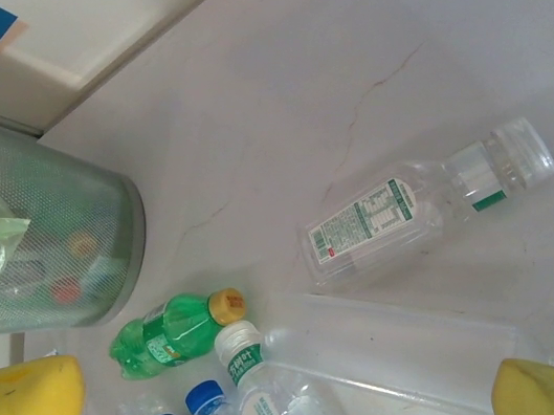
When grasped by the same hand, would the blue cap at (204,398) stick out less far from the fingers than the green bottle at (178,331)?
yes
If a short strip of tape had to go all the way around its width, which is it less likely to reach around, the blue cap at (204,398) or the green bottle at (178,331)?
the green bottle
